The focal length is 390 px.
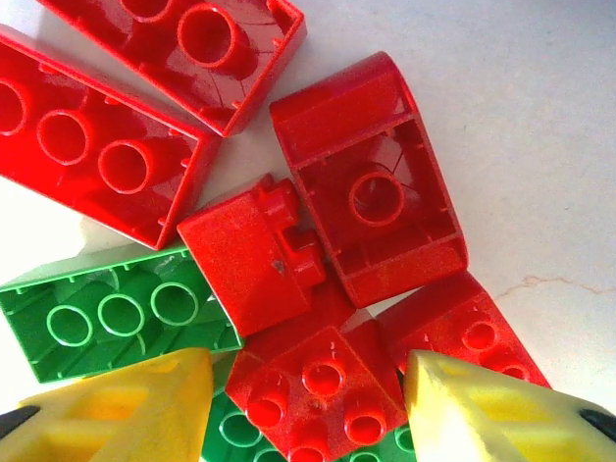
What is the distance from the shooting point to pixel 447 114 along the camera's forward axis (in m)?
0.106

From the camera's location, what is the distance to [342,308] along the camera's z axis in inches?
3.78

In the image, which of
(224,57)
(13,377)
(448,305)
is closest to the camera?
(224,57)

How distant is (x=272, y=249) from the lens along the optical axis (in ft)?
0.285

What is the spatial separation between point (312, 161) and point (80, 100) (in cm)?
6.2

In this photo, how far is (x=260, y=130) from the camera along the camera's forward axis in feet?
0.357

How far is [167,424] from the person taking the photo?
65 millimetres

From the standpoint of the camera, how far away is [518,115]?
0.346ft

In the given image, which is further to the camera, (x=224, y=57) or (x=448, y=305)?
(x=448, y=305)

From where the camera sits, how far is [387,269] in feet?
0.319

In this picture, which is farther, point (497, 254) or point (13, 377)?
point (13, 377)

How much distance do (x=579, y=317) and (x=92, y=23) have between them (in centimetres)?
15.7

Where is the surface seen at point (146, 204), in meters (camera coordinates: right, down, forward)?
(-0.042, -0.007, 0.100)

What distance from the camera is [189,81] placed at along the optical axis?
0.097 metres

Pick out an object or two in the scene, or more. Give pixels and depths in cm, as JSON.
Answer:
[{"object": "red brick", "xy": [301, 387], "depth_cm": 8.7}]

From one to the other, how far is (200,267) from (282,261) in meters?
0.019

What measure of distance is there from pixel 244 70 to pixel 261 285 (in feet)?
0.174

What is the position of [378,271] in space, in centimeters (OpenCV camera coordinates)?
(1.8, 1.0, 9.7)
